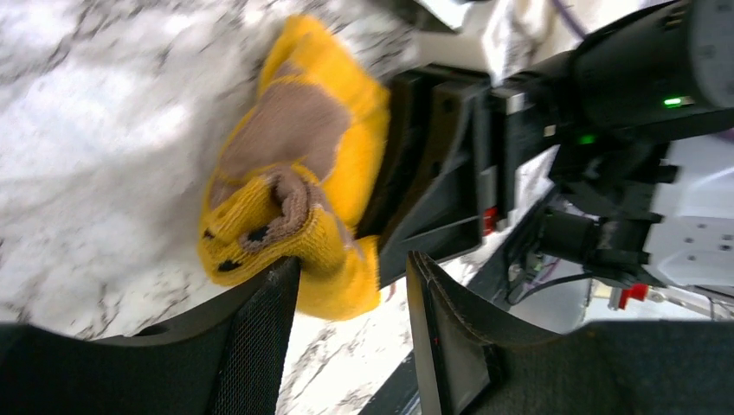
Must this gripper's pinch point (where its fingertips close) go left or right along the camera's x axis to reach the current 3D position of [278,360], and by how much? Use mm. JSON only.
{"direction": "left", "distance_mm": 20}

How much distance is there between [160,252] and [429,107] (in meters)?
0.157

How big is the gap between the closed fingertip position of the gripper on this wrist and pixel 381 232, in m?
0.076

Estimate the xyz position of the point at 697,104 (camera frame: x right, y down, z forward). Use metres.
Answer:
(0.157, -0.052, 0.179)

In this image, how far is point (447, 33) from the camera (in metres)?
0.199

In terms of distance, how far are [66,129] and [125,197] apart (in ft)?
0.099

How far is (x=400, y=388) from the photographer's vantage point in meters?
0.348

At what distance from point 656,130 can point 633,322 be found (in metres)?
0.244

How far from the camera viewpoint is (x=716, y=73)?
0.556ft

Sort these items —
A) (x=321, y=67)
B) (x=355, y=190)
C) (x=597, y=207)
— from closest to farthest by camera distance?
(x=321, y=67) → (x=355, y=190) → (x=597, y=207)

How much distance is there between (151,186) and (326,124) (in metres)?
0.077

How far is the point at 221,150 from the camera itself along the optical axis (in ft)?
0.552

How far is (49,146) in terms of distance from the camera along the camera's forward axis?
12.5 cm

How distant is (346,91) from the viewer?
0.186m

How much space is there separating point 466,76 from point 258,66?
0.334 feet

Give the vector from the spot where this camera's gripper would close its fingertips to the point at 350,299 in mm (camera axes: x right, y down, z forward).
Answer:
(-2, 25, 39)

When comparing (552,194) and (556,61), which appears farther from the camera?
(552,194)

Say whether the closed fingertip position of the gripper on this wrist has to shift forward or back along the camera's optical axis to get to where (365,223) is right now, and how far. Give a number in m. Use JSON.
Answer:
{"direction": "forward", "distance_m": 0.073}

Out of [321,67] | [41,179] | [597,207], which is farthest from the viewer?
[597,207]

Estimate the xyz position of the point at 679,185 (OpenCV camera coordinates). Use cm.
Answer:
(20.1, -1.8, 24.2)

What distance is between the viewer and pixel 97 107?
0.131m

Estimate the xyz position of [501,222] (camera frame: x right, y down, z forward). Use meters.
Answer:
(0.080, 0.006, 0.228)

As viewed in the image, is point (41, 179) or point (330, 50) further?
point (330, 50)

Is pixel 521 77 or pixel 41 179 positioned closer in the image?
pixel 41 179

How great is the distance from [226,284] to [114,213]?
0.167 ft

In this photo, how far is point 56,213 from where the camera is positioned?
130 millimetres

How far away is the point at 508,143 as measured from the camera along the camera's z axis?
0.652ft
